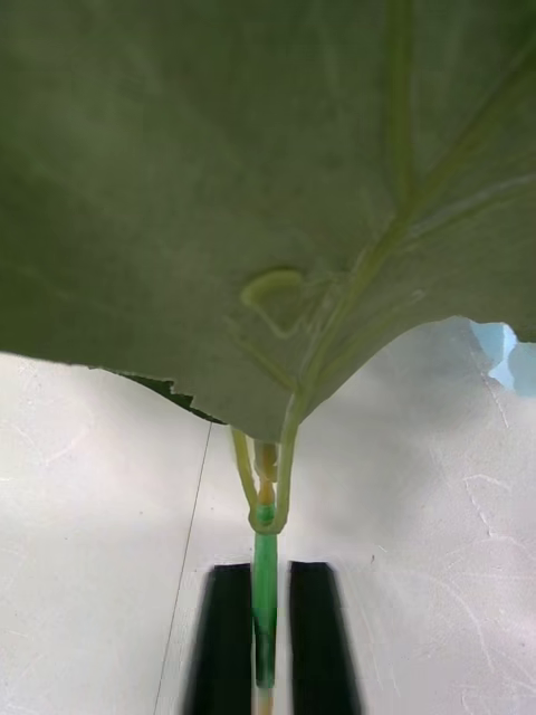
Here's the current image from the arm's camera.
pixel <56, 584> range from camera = 13.1 centimeters
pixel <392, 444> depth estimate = 11.3 centimeters
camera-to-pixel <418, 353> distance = 10.8 centimeters
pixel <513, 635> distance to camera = 11.7 centimeters
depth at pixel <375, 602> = 12.0 centimeters
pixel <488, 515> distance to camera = 11.3 centimeters
